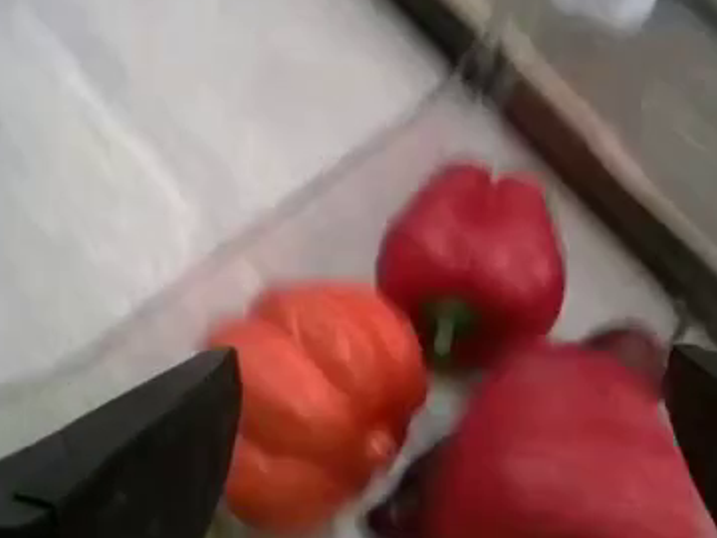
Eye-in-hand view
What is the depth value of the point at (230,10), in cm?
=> 32.8cm
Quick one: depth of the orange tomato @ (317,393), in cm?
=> 18.7cm
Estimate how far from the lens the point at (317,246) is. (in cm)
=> 28.3cm
